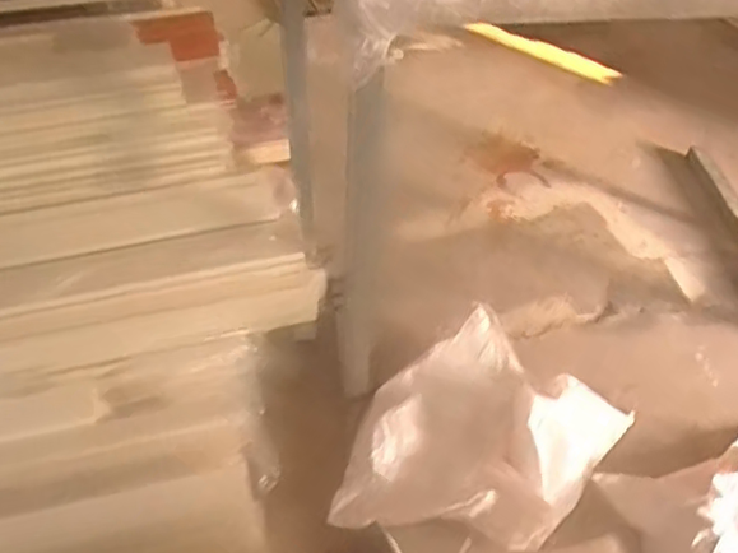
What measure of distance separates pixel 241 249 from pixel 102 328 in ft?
0.98

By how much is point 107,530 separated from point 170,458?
0.18 m

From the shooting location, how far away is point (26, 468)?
1314 mm

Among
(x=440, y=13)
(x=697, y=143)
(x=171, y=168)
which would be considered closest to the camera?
(x=440, y=13)

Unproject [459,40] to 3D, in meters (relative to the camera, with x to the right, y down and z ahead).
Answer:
(0.287, -0.750, 2.489)

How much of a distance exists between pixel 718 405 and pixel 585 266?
18.33 inches

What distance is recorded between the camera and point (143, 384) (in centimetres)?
137.0

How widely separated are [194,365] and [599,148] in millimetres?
1461

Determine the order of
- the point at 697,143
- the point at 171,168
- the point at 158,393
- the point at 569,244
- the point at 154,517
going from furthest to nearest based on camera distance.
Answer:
the point at 697,143 → the point at 569,244 → the point at 171,168 → the point at 158,393 → the point at 154,517

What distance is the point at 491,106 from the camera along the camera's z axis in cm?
237.6

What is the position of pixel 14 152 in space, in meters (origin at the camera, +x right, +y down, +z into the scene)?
(-0.727, -0.255, 1.589)

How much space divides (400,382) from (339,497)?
282 mm

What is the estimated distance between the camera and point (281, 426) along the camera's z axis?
4.608 feet

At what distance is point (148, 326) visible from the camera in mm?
1393

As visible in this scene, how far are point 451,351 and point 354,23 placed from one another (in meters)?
0.81

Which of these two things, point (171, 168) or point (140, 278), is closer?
point (140, 278)

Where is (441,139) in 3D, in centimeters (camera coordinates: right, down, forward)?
(20.7, -39.0, 222.7)

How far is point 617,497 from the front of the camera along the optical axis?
1423 mm

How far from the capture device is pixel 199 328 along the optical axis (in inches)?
54.82

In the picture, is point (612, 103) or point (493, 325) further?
point (612, 103)

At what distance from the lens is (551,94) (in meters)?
2.47

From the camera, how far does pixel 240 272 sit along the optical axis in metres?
1.34

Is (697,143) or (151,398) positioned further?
(697,143)
